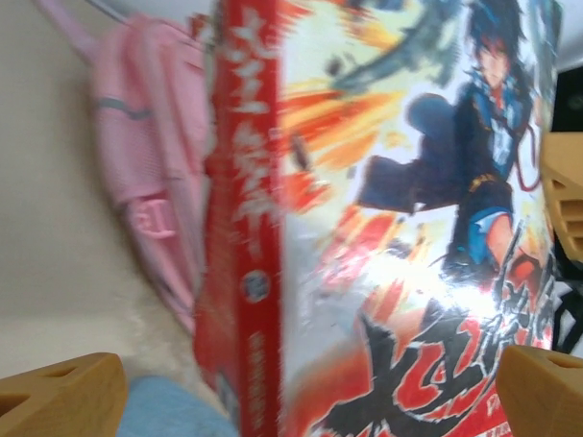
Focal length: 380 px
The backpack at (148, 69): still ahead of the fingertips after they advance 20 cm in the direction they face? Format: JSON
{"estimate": true}
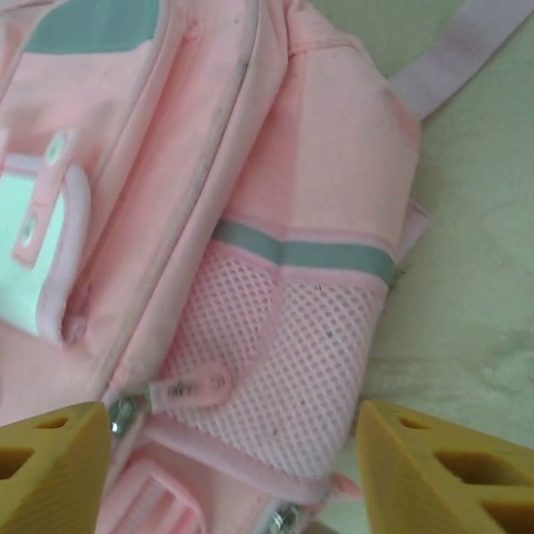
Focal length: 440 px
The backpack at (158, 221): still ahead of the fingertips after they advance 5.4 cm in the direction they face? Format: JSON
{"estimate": true}
